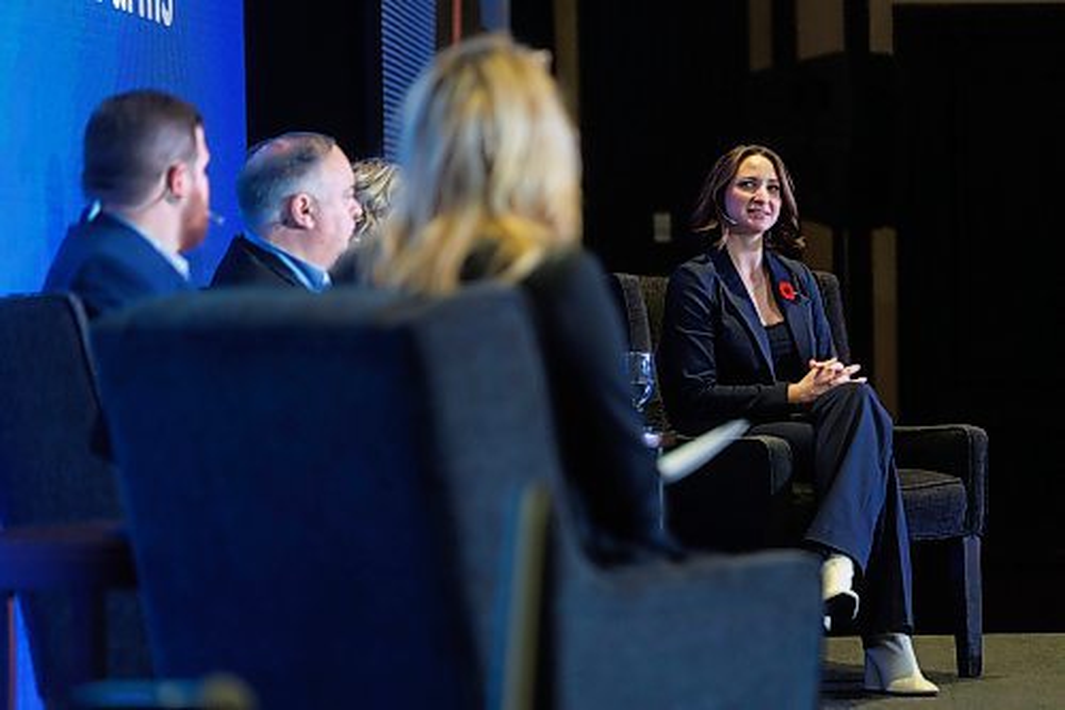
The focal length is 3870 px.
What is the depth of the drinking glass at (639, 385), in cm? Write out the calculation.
Opposite edges: (634, 351), (642, 412)
Real size ≈ 13.9 cm
Apparent size = √((642 − 634)² + (412 − 351)²) = 62 px
Depth = focal length × real size ÷ apparent size = 3870 × 13.9 ÷ 62 = 867.6 cm
